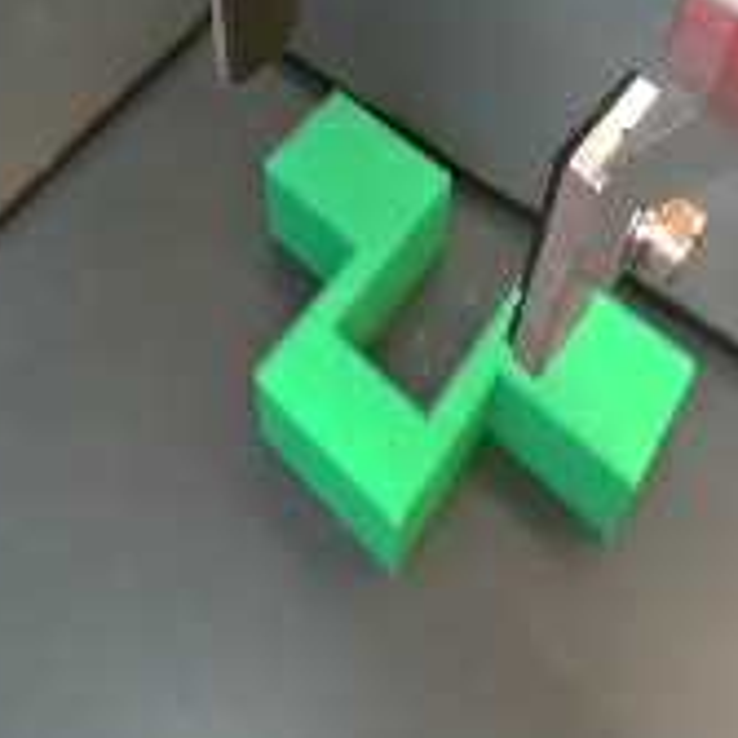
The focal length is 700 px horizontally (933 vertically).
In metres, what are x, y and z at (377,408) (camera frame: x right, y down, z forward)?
(0.003, 0.009, 0.225)

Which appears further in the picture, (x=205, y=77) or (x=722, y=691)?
(x=205, y=77)

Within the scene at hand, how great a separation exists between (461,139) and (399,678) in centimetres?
17.3

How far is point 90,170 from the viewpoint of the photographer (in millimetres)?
306

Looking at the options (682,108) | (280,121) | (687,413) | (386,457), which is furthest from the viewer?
(280,121)

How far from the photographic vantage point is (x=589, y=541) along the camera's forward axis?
24.1 centimetres

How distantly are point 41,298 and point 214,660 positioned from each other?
13.6cm

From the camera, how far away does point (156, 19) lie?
1.076 feet

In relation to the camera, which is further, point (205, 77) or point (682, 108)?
point (205, 77)

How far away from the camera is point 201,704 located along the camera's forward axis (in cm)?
21.5

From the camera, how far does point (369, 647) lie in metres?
0.224

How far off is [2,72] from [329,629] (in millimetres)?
222

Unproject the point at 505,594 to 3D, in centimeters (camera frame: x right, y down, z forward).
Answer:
(4.5, 5.5, 23.3)

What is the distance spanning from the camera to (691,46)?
9.4 cm

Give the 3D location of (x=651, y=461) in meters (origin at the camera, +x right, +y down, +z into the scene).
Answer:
(0.101, 0.025, 0.254)

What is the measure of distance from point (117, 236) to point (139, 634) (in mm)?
131

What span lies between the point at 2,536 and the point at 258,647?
0.094 metres

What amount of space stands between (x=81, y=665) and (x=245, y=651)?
0.051 m

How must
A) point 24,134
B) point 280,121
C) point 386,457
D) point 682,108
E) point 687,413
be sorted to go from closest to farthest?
1. point 682,108
2. point 386,457
3. point 687,413
4. point 24,134
5. point 280,121

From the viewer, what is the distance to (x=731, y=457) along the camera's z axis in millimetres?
257

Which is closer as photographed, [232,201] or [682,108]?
[682,108]

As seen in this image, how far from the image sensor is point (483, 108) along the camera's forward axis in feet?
0.980

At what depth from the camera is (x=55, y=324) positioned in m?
0.271
